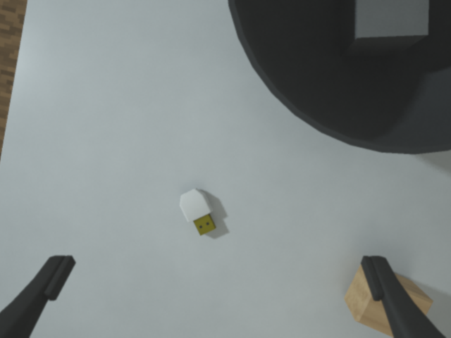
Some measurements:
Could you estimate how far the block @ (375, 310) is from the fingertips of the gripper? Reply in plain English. Distance is 131 millimetres.
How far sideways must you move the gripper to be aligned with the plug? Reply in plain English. Maybe 25 millimetres to the left.
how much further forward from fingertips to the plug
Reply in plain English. 85 millimetres along the approach axis.
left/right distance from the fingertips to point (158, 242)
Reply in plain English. It's 54 millimetres to the left.
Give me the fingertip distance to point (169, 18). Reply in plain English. It measures 173 millimetres.
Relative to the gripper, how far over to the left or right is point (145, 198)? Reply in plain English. Close to 63 millimetres to the left.
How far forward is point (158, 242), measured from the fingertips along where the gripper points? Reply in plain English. Still 79 millimetres.
